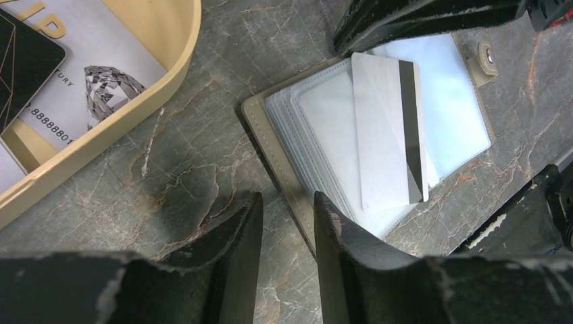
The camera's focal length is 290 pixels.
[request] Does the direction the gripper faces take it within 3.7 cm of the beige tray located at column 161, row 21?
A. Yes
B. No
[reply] B
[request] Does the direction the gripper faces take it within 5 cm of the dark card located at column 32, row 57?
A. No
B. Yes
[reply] A
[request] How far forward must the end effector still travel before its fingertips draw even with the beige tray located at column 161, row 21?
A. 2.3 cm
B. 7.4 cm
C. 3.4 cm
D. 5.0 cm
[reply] D
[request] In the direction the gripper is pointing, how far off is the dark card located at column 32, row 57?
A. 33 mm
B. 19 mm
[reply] B
